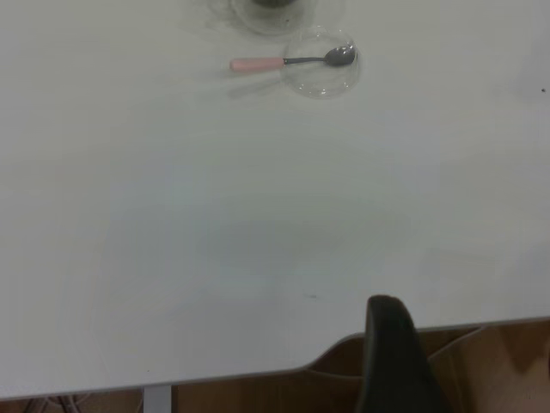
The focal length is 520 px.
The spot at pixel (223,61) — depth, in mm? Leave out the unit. 584
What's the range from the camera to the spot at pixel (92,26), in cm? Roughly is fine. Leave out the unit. 60
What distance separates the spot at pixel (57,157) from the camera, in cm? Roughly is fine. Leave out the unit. 53
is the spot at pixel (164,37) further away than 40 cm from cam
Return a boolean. True
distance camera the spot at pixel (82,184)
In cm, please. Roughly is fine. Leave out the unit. 52
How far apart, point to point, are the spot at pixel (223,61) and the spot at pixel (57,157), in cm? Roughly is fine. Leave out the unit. 20
